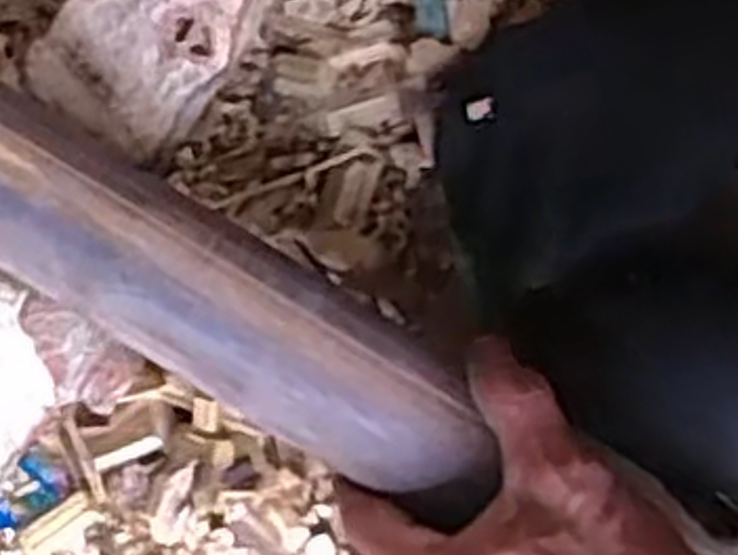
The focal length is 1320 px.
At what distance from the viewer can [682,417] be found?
0.546 metres

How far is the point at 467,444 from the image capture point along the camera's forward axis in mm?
490

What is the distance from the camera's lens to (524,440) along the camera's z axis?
475mm

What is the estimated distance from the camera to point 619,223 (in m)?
0.552

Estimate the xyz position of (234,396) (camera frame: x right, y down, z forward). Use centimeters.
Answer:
(-5.0, 4.4, 48.9)

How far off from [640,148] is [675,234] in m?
0.038

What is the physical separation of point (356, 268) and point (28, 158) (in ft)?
0.539

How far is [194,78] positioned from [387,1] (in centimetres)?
10.7

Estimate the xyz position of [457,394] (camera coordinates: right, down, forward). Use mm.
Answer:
(31, 42, 487)

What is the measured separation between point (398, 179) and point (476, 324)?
0.073 meters

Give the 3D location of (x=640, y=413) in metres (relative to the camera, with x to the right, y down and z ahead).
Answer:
(0.108, 0.054, 0.548)

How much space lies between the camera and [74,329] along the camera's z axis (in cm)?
51.5

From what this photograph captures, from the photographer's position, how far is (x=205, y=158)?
0.575 m

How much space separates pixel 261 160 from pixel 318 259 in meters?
0.050

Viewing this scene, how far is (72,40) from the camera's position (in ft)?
1.762

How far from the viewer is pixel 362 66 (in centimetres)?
58.1

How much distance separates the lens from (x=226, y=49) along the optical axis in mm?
529

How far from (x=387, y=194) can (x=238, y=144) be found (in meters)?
0.069
